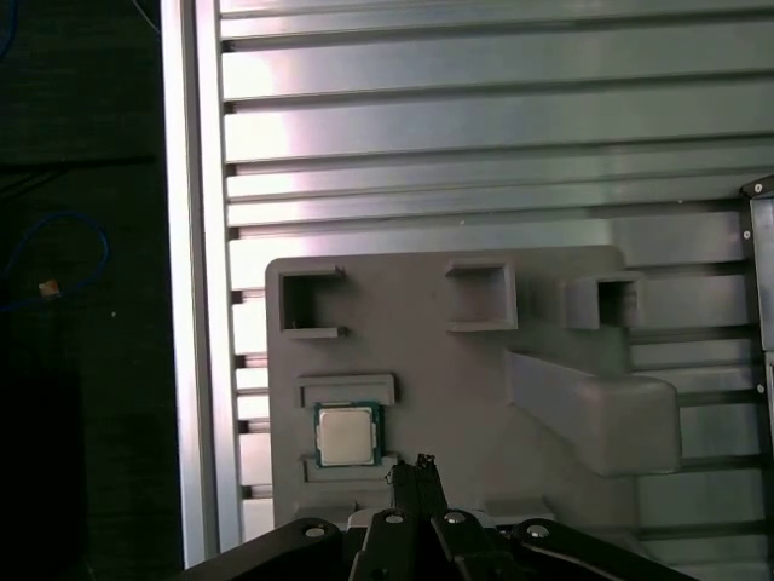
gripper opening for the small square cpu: 0.04m.
